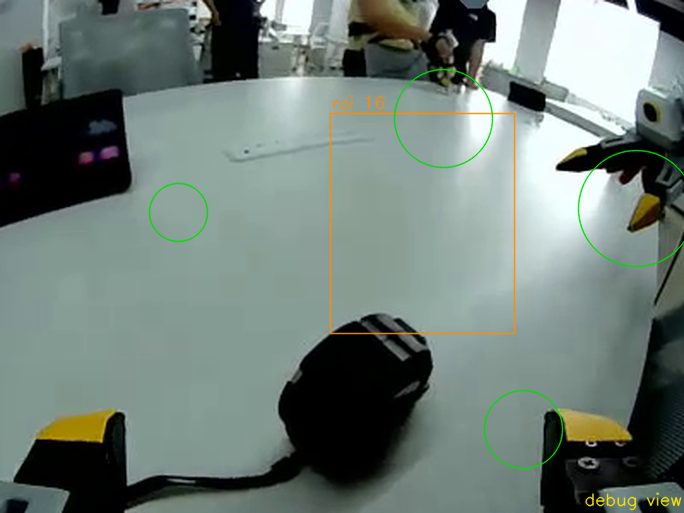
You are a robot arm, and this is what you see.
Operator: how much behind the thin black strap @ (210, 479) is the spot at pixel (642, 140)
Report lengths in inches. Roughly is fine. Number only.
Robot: 5
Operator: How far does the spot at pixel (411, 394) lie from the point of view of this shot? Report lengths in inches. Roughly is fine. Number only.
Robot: 8
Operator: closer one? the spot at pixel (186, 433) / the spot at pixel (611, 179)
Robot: spot at pixel (186, 433)
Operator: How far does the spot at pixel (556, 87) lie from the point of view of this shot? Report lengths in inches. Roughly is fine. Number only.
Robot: 154
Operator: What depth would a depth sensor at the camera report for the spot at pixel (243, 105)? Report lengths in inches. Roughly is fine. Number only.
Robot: 32
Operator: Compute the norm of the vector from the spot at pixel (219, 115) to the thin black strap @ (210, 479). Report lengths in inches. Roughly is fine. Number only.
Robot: 29
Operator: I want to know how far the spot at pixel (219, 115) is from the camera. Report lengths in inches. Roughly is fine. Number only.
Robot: 29
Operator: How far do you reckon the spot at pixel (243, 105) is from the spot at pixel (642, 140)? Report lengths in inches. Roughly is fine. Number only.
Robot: 32
